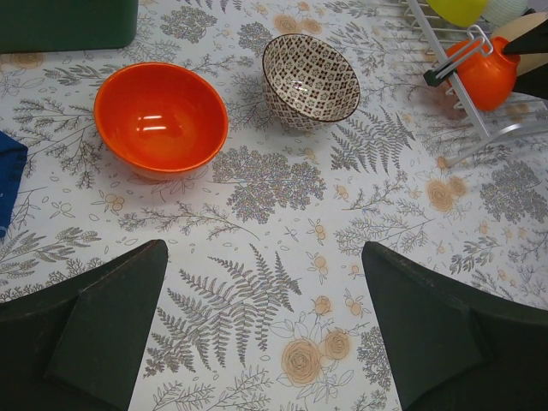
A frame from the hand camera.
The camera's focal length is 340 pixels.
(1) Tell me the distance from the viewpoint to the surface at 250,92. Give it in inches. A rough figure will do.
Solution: 16 inches
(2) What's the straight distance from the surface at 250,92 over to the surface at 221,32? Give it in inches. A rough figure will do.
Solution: 4 inches
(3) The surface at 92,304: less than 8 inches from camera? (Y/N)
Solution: Y
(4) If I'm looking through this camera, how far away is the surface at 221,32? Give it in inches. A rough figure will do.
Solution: 17 inches
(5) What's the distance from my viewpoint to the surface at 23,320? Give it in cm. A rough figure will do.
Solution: 6 centimeters
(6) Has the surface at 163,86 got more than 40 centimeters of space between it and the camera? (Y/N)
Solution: N
